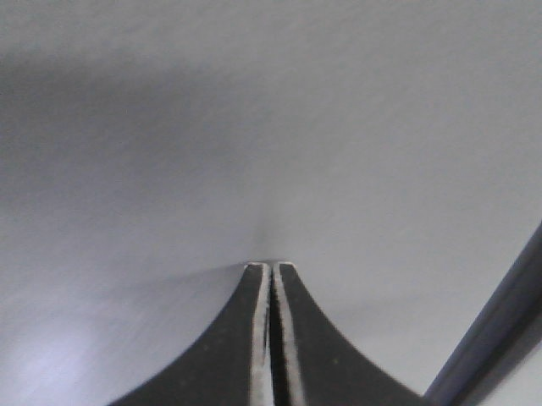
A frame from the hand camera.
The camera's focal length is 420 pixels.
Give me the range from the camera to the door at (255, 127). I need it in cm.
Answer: 9.3 cm or so.
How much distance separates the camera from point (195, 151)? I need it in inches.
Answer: Approximately 3.7 in.
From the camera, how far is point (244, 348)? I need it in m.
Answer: Estimated at 0.076 m.
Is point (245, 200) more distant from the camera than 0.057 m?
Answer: yes
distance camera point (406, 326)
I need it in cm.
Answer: Maybe 15.1 cm.
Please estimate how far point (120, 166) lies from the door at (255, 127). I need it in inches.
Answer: About 1.2 in.
